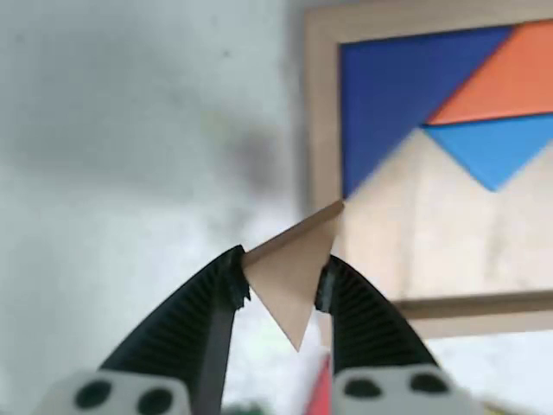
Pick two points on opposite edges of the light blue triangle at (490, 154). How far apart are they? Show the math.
Real span ~ 2.4 cm
Endpoints: (487, 120), (494, 189)
Span in pixels = sqrt((494 - 487)**2 + (189 - 120)**2) = 69 px
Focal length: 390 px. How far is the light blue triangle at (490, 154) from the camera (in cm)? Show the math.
Depth = focal length * real span / span in pixels = 390 * 2.4 / 69 = 13.6 cm
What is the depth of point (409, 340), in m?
0.088
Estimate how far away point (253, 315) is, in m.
0.159
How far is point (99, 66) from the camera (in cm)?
11.8
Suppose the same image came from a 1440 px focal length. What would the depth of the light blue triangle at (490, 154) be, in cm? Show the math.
Depth = focal length * real span / span in pixels = 1440 * 2.4 / 69 = 50.1 cm
